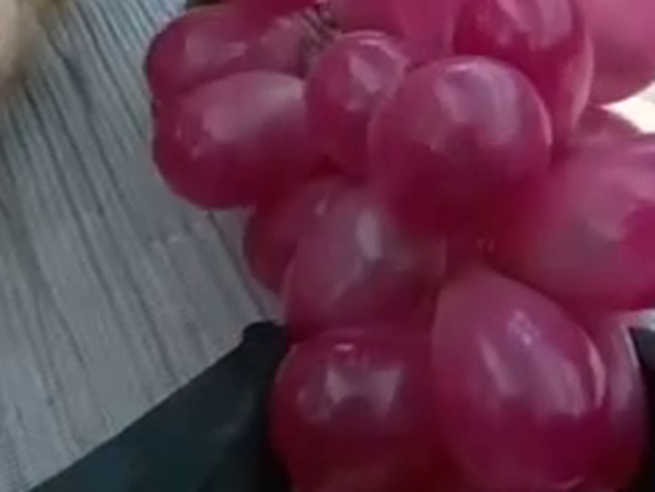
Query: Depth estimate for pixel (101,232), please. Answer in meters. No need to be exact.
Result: 0.16 m.
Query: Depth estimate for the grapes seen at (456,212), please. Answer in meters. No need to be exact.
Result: 0.09 m.
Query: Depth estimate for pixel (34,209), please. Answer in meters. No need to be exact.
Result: 0.16 m.
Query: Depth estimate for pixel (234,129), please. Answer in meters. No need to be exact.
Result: 0.11 m.
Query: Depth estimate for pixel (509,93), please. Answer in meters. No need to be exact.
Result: 0.09 m.
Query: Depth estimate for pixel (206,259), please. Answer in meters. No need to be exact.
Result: 0.15 m.
